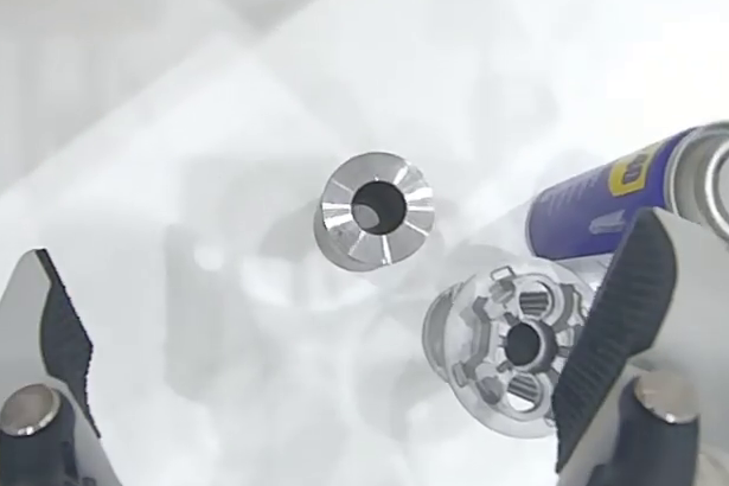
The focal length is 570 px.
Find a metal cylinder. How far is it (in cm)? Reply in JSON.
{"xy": [375, 212], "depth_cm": 19.7}
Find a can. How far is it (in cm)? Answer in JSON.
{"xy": [581, 217], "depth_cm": 19.9}
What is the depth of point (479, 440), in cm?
23.2
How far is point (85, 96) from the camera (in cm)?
23.3
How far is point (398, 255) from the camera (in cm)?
19.4
